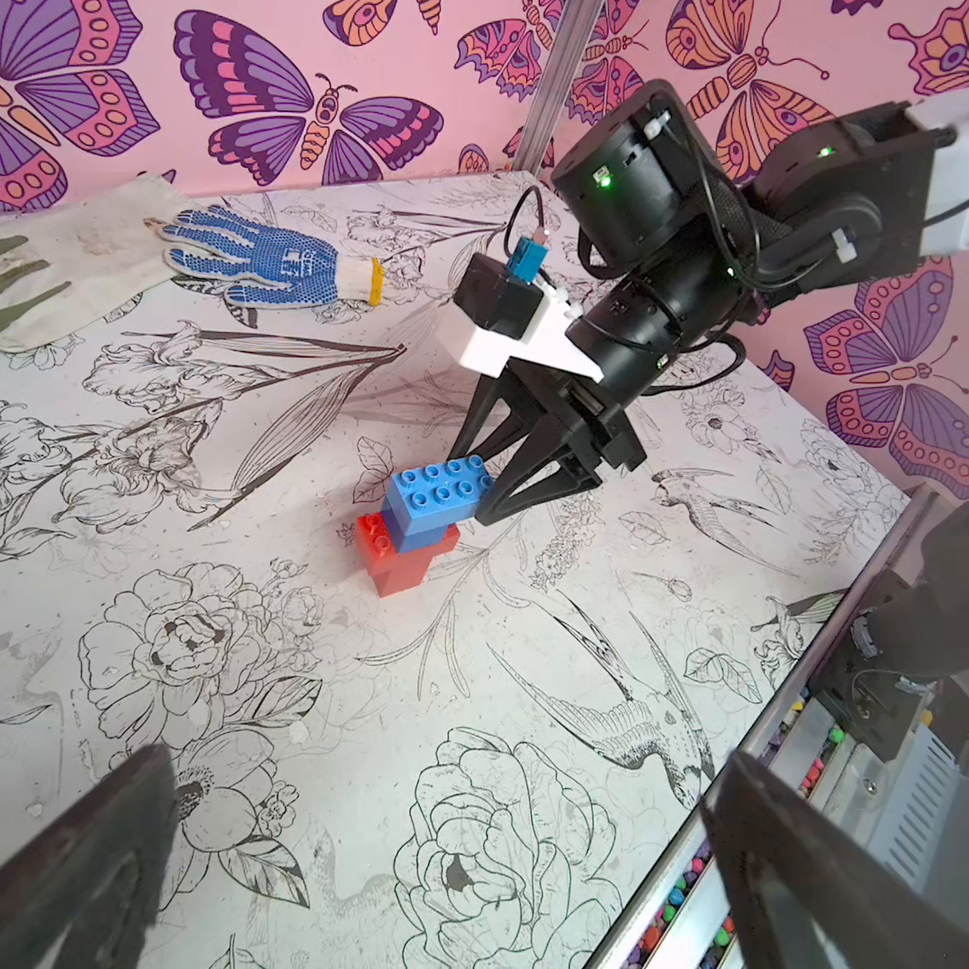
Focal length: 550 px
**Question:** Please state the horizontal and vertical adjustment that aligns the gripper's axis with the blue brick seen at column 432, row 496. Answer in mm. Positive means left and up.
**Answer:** 10, -76

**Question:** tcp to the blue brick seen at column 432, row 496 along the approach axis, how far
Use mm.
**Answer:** 226

